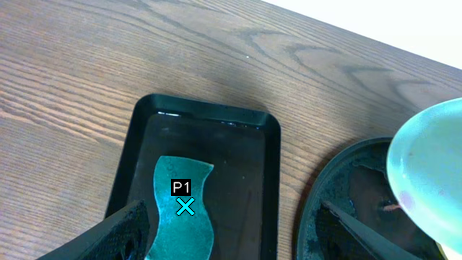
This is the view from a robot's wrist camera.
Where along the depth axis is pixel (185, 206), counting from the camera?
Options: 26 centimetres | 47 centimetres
26 centimetres
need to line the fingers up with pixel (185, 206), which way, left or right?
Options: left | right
left
